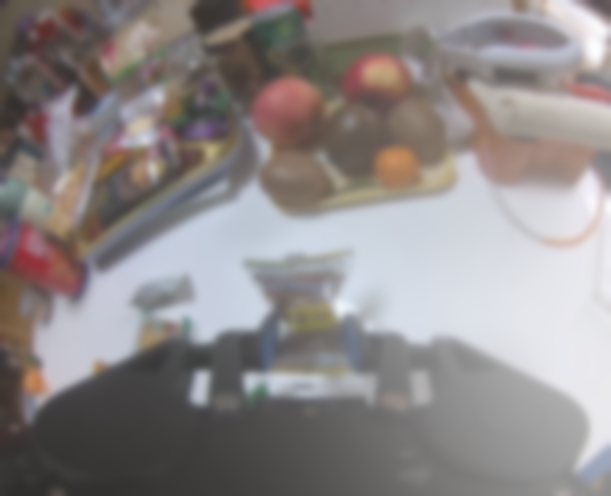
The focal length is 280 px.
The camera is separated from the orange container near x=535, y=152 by 19 centimeters.
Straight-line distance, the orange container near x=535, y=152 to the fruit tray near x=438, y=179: 10 centimeters.
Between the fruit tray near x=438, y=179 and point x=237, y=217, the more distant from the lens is point x=237, y=217.
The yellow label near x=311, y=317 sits 13 centimeters from the camera.
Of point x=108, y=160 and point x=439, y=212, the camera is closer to point x=439, y=212.
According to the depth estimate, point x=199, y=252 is 29 centimeters from the camera.
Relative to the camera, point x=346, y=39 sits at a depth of 26 centimeters.
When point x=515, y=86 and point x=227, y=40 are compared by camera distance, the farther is point x=227, y=40.
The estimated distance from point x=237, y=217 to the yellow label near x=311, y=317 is 19 centimeters.
